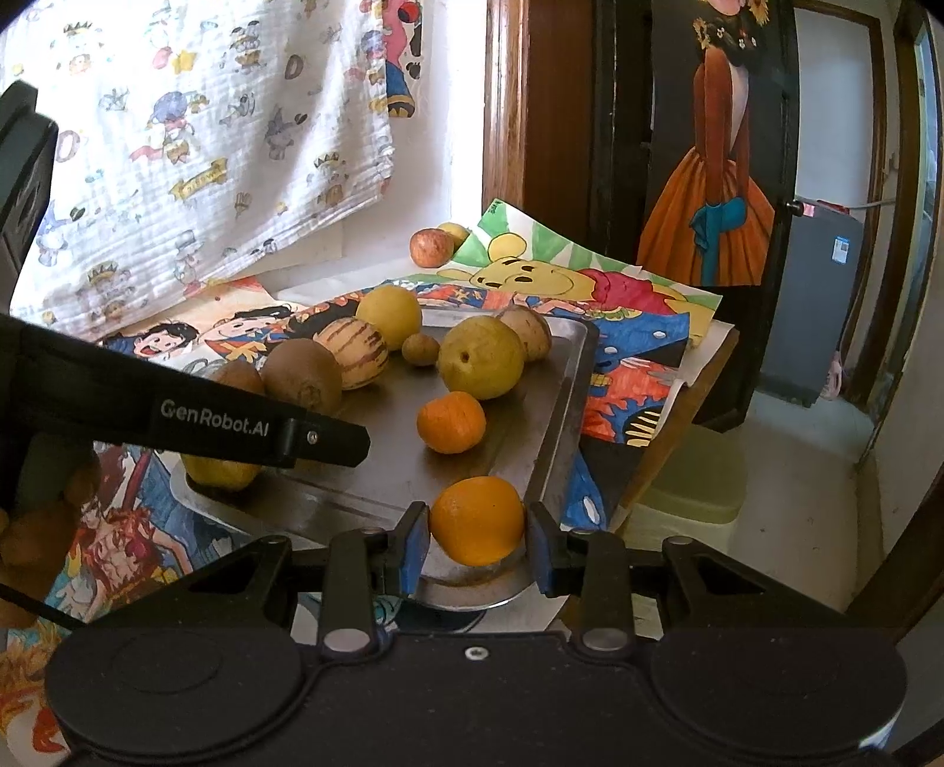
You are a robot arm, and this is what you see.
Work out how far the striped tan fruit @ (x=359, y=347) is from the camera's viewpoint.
28.6 centimeters

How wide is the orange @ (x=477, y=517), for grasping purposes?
3.0 centimeters

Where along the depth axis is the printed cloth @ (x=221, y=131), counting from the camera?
35.5 centimeters

